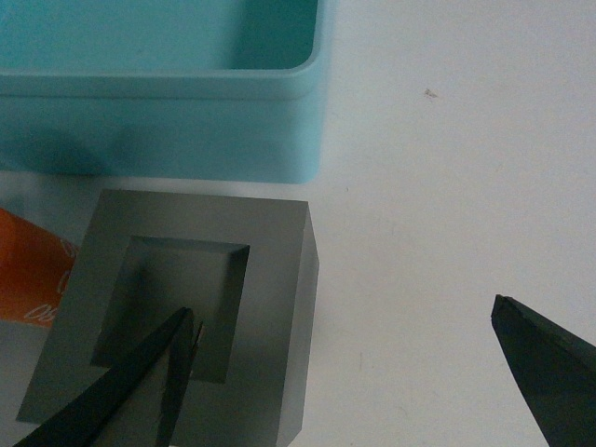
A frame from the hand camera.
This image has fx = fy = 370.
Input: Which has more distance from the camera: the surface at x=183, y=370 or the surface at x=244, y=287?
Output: the surface at x=244, y=287
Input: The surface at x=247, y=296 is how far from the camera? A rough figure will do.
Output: 14 centimetres
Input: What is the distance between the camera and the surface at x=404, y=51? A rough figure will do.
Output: 29 centimetres
